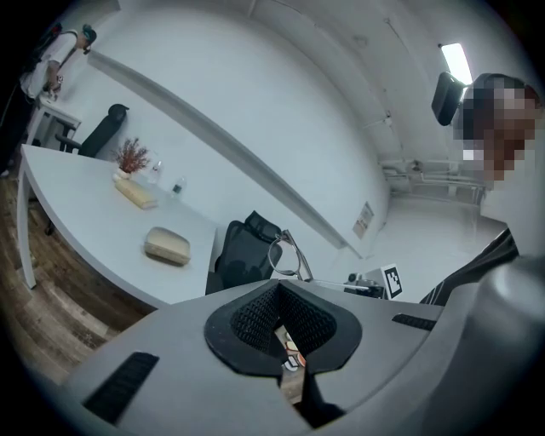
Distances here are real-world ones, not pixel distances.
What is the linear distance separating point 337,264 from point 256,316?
2.224 meters

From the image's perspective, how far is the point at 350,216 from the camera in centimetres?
169.4

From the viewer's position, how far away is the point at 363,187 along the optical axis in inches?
67.34

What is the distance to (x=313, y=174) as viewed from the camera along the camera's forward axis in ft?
4.329

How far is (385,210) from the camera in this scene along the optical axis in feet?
7.077

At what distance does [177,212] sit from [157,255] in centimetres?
57.3

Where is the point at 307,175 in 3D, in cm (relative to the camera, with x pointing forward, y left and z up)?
(129.4, -35.1, 43.9)

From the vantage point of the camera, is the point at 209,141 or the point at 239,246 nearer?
the point at 239,246

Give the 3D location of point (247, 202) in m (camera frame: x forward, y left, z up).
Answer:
(1.249, 0.268, 0.151)

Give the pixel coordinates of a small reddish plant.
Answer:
(129, 157)

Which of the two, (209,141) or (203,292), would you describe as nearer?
(203,292)

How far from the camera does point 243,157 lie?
1148 millimetres

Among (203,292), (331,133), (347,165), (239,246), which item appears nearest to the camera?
(203,292)

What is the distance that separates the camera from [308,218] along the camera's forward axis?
1575mm

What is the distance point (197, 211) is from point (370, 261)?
2786mm

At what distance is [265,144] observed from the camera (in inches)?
41.97

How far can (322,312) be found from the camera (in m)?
0.062

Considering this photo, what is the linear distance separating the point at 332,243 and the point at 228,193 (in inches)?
63.74
